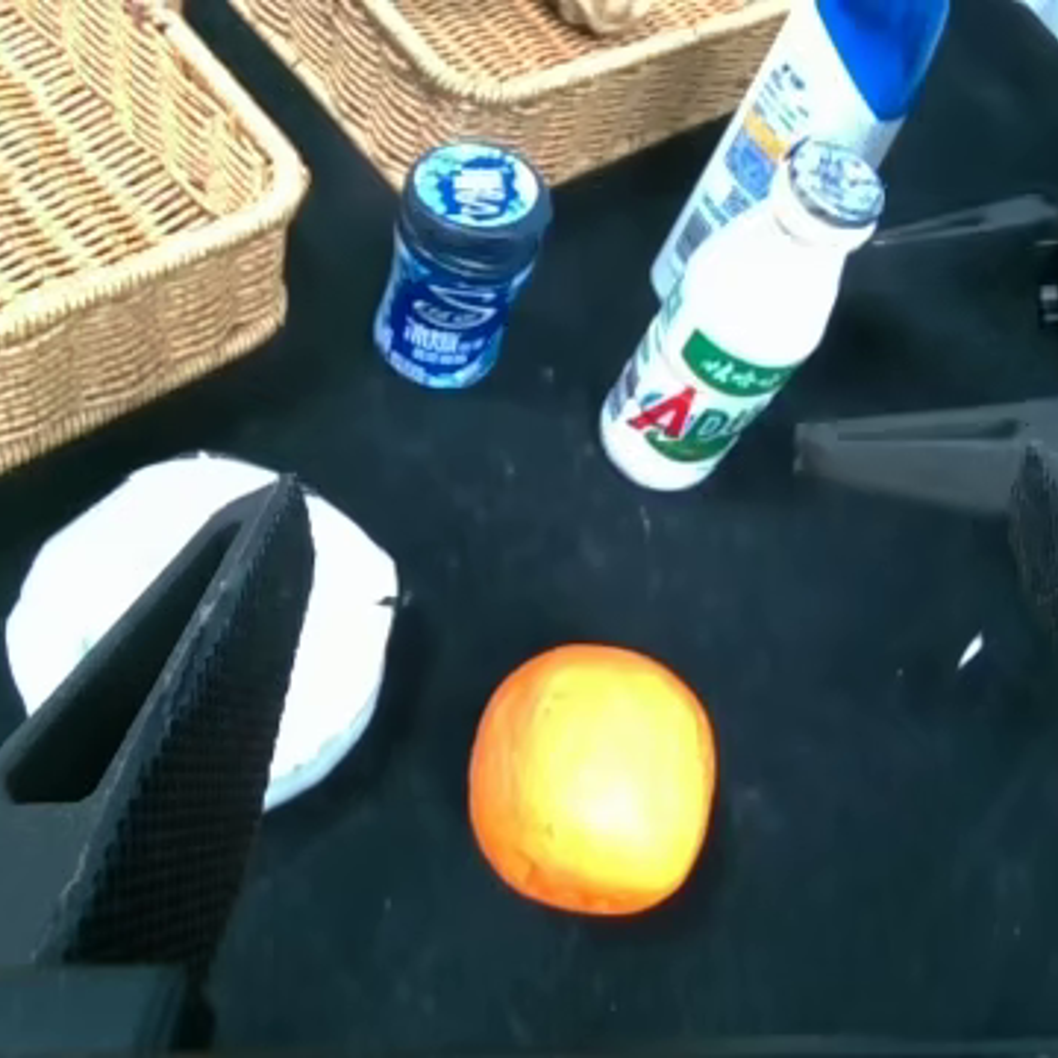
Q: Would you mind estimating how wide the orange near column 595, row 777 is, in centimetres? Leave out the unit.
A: 6.9
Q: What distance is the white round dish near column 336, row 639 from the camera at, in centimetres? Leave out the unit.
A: 27.7
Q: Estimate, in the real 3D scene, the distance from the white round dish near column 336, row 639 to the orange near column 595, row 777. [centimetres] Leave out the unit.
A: 8.7
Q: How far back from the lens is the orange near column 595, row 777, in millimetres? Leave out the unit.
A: 249
